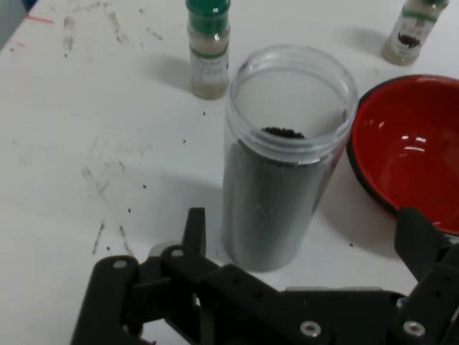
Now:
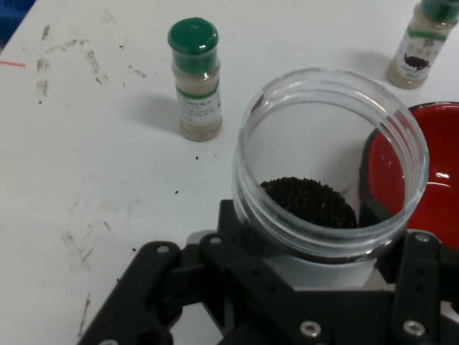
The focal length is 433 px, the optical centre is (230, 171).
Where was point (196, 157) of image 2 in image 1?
[204, 113]
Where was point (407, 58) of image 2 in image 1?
[400, 36]
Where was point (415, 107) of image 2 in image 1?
[400, 77]
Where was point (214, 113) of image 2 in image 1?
[222, 74]
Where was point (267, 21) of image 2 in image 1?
out of view
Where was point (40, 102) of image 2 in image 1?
[66, 55]
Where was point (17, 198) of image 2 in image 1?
[43, 137]
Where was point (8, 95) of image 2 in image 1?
[37, 47]
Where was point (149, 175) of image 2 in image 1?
[160, 125]
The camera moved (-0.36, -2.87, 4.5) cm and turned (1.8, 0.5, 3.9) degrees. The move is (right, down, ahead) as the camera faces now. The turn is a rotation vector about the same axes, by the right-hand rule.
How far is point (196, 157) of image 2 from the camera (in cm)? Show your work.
Same point in image 1: (204, 113)
Lens distortion: small
With the camera's turn undone = (204, 113) rotated by (-1.8, -0.5, -3.9) degrees = (197, 129)
Parallax in y = 129 − 157 = -28 px
Pixels from centre = 129 − 171 = -42 px
Depth = (focal length × move down − pixels from centre × move ahead) / parallax = (433 × (-2.87) − (-42) × 4.5) / (-28) = (-1242.71 − (-189)) / (-28) = -1053.71 / (-28) = 37.6 cm
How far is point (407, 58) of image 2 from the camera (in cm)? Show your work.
Same point in image 1: (400, 36)
Lens distortion: small
With the camera's turn undone = (400, 36) rotated by (-1.8, -0.5, -3.9) degrees = (385, 40)
Parallax in x = 385 − 407 = -22 px
Pixels from centre = 385 − 230 = 155 px
Depth = (focal length × move right − pixels from centre × move ahead) / parallax = (433 × (-0.36) − 155 × 4.5) / (-22) = (-155.88 − 697.5) / (-22) = -853.38 / (-22) = 38.8 cm
